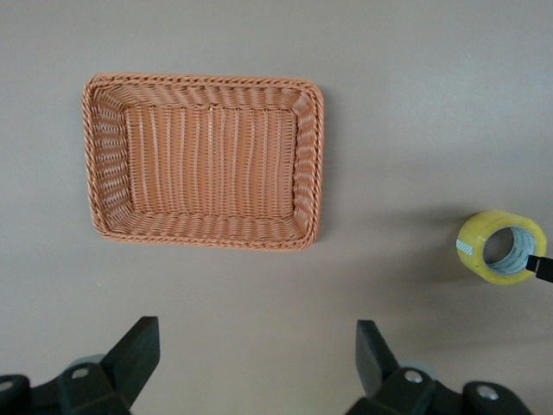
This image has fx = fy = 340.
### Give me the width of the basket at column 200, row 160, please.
0.345 metres

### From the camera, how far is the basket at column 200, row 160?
0.541 metres

